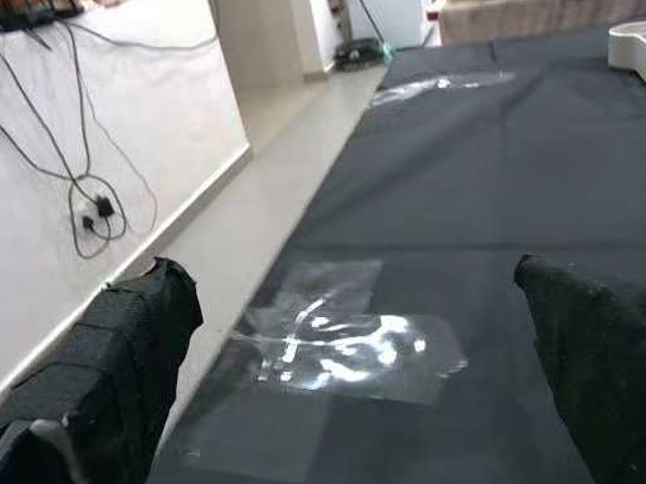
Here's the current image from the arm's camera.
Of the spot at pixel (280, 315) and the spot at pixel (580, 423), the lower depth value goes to the spot at pixel (580, 423).
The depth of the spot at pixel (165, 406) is 87 mm.
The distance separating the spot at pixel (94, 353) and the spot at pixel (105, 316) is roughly 10 mm.
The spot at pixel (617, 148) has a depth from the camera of 375 mm.
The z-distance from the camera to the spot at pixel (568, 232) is 297 mm.
